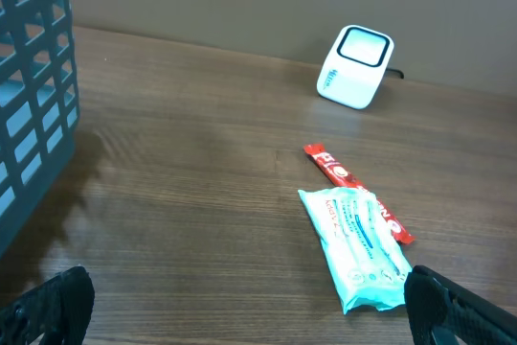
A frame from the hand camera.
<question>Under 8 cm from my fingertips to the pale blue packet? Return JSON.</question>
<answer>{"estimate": false}</answer>
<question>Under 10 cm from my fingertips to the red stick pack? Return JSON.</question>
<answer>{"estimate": false}</answer>
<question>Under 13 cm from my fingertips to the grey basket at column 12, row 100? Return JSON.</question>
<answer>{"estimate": false}</answer>
